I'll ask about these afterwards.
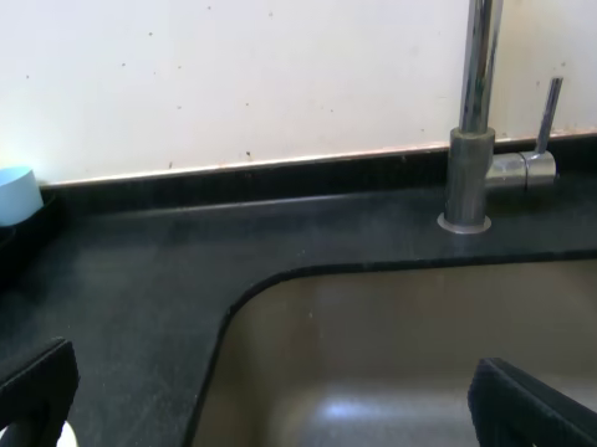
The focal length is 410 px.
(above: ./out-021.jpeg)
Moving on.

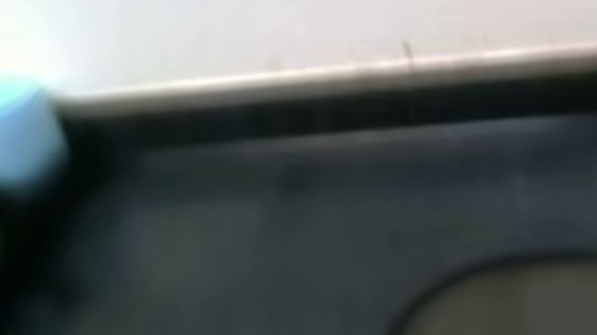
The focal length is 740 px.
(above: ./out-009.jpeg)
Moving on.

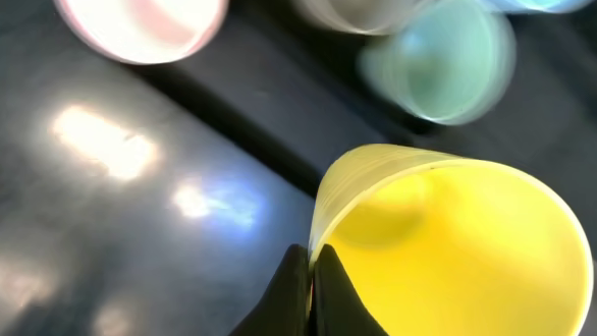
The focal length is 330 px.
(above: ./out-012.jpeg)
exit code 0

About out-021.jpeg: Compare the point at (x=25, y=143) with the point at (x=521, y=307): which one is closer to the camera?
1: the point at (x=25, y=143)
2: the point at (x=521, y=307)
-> 2
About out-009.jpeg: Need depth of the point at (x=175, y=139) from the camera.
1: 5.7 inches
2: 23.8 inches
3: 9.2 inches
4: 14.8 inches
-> 2
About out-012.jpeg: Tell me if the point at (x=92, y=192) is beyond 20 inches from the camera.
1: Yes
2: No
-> 2
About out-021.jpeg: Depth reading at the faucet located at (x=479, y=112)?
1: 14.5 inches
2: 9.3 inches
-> 1
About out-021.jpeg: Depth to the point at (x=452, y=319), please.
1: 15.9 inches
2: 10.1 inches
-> 1
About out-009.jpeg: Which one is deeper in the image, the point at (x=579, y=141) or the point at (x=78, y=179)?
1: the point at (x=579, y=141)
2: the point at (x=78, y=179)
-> 2
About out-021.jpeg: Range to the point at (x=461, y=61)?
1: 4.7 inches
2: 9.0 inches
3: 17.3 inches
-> 3
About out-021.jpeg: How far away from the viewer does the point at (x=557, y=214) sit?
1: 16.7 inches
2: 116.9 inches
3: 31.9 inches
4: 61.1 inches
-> 1
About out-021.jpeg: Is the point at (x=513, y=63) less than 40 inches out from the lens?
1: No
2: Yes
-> 2
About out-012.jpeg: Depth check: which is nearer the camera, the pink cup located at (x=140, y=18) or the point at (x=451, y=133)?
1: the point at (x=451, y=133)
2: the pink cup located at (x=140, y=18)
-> 2
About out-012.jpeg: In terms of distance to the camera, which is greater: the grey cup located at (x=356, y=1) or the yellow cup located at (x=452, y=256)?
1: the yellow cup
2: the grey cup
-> 2
